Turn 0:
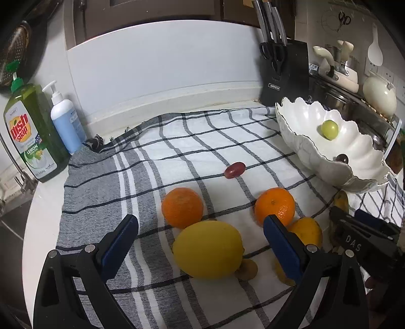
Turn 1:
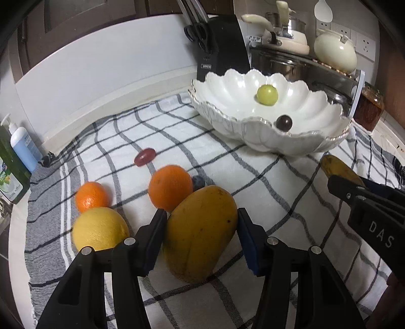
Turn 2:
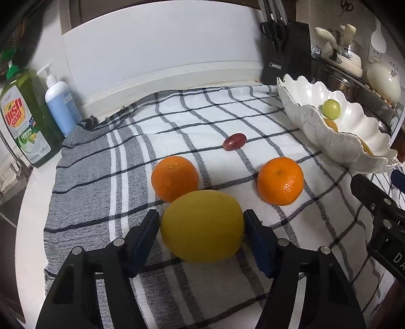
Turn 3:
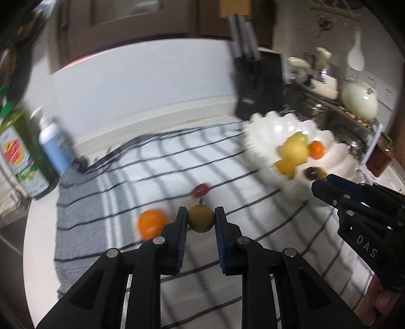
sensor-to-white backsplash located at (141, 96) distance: 35 cm
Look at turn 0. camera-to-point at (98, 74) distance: 25 cm
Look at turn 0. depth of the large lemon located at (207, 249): 11 cm
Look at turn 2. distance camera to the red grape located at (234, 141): 19 cm
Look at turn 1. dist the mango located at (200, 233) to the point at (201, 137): 18 cm
